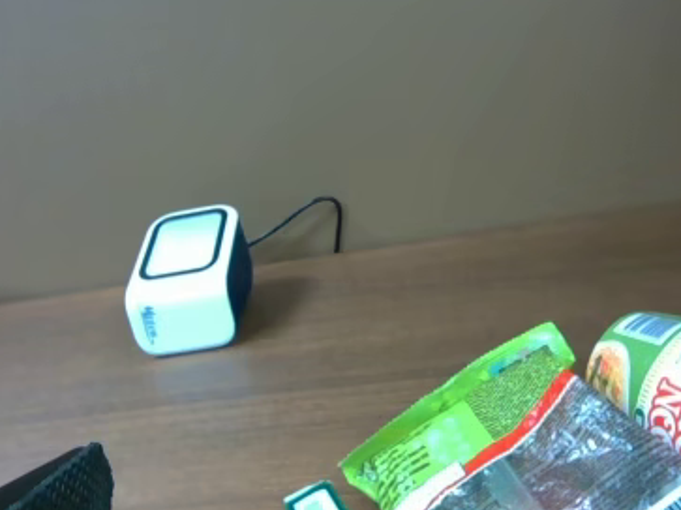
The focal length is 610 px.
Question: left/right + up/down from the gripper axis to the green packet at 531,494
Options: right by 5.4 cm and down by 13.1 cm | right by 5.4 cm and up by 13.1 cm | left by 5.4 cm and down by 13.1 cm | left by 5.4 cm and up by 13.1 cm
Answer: right by 5.4 cm and down by 13.1 cm

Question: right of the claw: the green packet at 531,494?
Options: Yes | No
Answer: Yes

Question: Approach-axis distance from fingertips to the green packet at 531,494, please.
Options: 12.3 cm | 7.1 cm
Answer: 12.3 cm

